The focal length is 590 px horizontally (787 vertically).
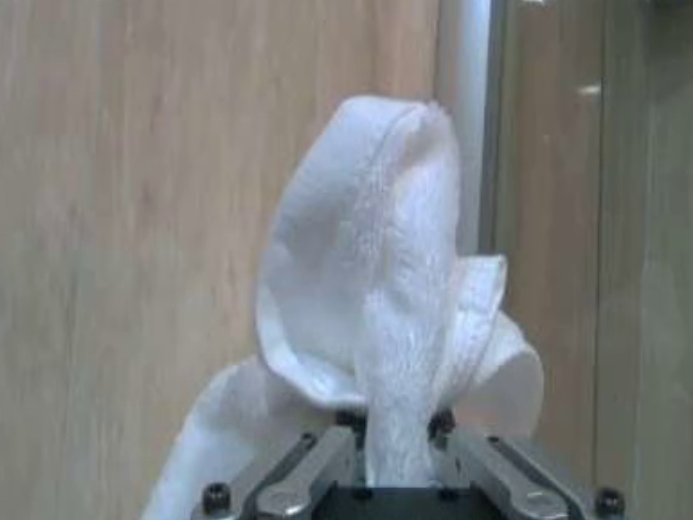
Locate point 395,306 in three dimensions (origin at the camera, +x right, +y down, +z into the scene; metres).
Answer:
(0.014, 0.010, 0.168)

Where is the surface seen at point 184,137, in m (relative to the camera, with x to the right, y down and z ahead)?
(-0.074, -0.042, 0.270)

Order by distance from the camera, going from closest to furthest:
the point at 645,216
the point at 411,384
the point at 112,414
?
the point at 411,384 → the point at 112,414 → the point at 645,216

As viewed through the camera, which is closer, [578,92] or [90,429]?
[90,429]

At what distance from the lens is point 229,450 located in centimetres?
18.2

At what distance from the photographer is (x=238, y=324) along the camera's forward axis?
0.985 ft

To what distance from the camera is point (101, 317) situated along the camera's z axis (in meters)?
0.243

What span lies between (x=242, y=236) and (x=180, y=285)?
40 mm

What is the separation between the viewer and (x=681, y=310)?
37.9 cm

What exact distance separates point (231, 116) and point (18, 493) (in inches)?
5.96

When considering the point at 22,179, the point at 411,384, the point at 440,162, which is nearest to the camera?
the point at 411,384

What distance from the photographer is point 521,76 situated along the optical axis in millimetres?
446

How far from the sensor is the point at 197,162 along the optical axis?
0.906 ft

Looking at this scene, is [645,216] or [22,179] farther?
[645,216]

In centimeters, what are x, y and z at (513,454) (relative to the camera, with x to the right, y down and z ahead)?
(4.4, 3.8, 15.6)

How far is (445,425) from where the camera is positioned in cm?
17.3

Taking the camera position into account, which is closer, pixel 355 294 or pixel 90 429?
pixel 355 294

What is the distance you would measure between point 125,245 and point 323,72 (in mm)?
147

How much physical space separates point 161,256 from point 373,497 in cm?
15.7

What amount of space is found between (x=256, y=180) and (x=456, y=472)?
182mm

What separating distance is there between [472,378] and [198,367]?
0.150m

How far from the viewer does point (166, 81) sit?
0.262 metres

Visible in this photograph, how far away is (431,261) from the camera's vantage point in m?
0.173
